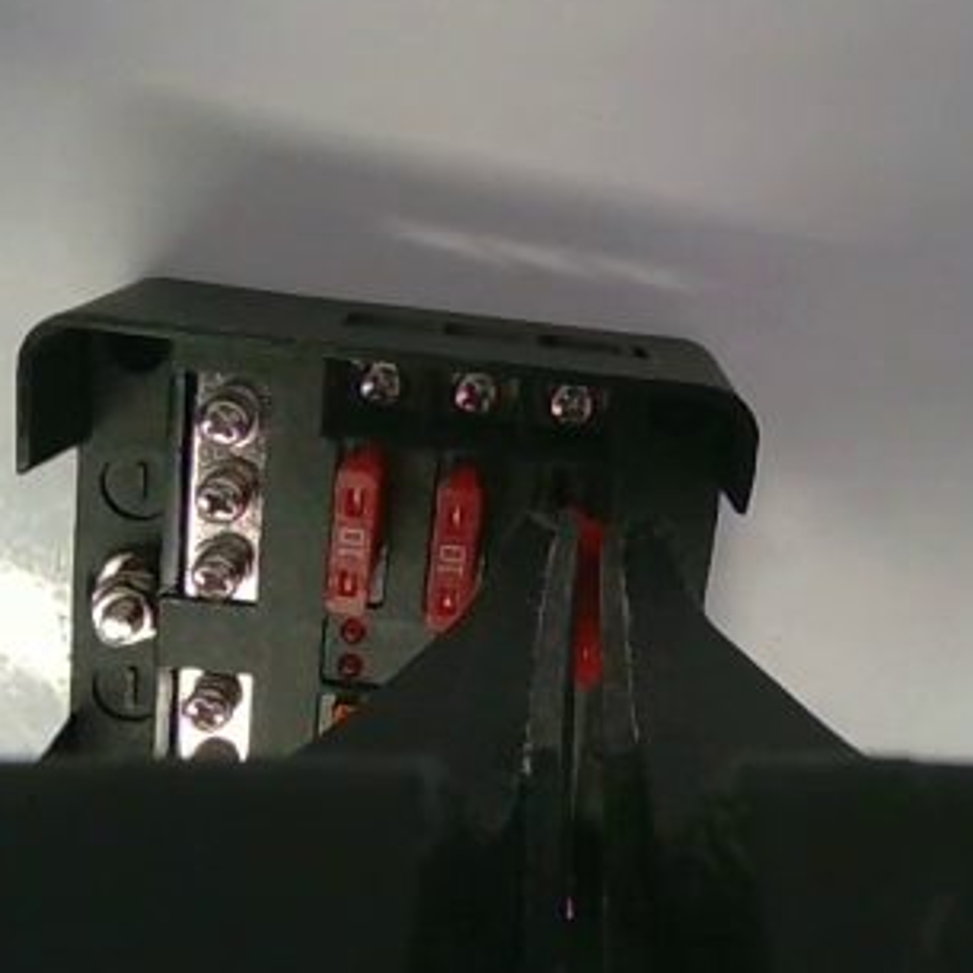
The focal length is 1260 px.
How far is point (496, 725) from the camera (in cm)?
8.3
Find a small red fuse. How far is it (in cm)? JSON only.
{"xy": [358, 483], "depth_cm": 15.5}
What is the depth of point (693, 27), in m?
0.174
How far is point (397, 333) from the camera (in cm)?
16.1
